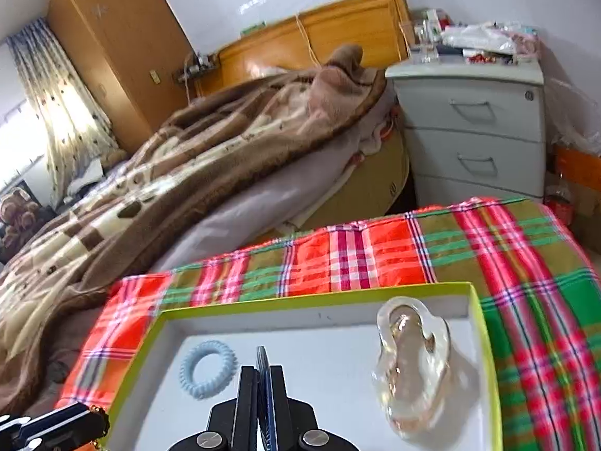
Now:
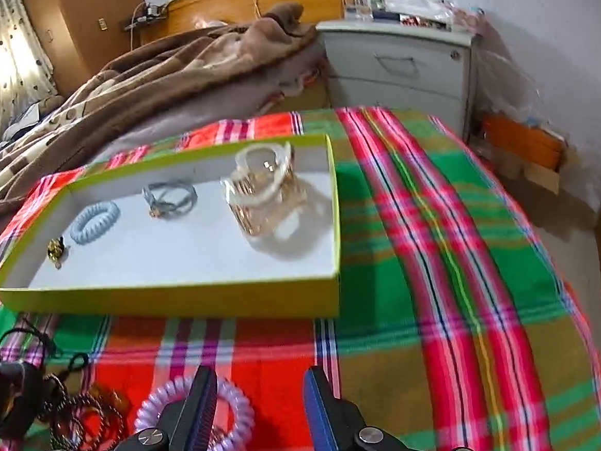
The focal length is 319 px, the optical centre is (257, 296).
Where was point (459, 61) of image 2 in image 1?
[534, 101]
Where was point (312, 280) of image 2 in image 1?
out of view
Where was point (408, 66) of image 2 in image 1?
[484, 112]
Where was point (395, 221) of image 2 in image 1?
[535, 390]
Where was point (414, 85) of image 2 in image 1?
[493, 132]
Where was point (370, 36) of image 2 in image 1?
[442, 81]
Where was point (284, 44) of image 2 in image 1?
[356, 96]
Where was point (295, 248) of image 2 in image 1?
[441, 437]
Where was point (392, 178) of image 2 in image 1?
[528, 324]
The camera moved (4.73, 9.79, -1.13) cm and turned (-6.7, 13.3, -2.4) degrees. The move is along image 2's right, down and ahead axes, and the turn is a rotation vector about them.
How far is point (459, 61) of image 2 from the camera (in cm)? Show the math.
Match in image 1: (534, 101)
Lens distortion: too large to triangulate
Depth by eye ≈ 45.4 cm
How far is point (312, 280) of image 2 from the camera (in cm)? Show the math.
Match in image 1: out of view, so can't triangulate
Depth by eye ≈ 13.6 cm
